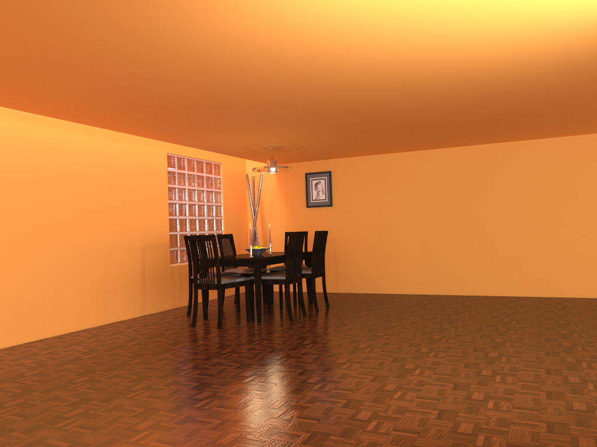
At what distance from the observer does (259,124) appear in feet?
14.2

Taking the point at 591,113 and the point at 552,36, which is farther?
the point at 591,113

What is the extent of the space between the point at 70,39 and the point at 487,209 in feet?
15.6

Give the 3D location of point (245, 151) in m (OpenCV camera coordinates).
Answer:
(-0.60, -0.80, 5.77)

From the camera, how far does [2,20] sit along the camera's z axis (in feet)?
6.97

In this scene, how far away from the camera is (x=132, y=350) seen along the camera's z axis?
12.0 feet

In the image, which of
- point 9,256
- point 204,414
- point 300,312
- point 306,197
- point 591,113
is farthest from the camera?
point 306,197

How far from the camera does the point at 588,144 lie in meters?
5.41

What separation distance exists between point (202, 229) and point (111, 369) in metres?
3.20

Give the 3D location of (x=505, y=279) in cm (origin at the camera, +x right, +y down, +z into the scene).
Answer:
(230, 63, 576)

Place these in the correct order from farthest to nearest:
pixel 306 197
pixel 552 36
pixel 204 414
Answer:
1. pixel 306 197
2. pixel 552 36
3. pixel 204 414

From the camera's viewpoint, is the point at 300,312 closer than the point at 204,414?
No

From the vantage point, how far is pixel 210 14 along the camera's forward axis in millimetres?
2138

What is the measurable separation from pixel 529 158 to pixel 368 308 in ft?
8.04

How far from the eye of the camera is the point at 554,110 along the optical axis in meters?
4.21

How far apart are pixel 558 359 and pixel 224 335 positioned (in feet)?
7.71

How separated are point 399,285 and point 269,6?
4.68 metres

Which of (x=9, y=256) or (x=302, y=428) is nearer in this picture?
(x=302, y=428)

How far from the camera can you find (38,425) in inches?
88.0

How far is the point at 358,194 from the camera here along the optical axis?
255 inches

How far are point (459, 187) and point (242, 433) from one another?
4.59 meters

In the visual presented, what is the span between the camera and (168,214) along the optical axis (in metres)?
5.65

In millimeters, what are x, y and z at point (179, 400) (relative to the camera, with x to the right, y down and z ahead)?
(-575, 861, 2508)
